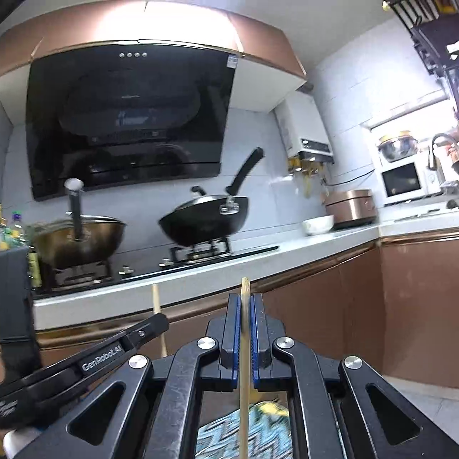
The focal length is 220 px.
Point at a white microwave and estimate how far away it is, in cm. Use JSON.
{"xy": [404, 182], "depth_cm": 101.6}
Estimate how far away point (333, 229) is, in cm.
120.8
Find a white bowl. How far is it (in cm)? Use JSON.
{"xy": [318, 225], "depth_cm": 112.8}
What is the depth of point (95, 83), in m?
0.473
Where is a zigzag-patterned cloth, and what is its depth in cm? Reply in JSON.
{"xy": [233, 430], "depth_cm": 33.2}
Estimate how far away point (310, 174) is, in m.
1.369
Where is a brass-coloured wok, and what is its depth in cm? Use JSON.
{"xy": [79, 239], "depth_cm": 42.8}
